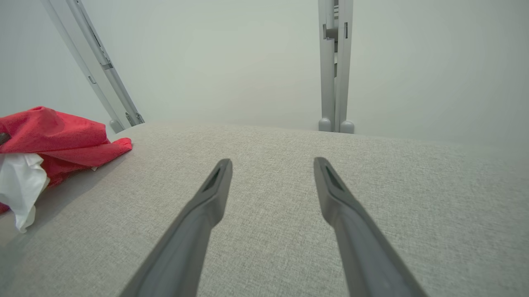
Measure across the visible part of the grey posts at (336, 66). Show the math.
True size ≈ 7.7 cm
Edge pixels: (320, 66), (350, 66)
Apparent size = 350 − 320 = 30 px
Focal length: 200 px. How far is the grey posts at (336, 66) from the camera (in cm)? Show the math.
Depth = focal length × true size ÷ apparent size = 200 × 7.7 ÷ 30 = 51.3 cm
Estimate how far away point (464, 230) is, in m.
0.167
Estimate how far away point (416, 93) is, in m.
0.487
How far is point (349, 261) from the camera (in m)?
0.065
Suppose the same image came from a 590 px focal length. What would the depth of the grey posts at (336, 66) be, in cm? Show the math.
Depth = focal length × true size ÷ apparent size = 590 × 7.7 ÷ 30 = 151.4 cm
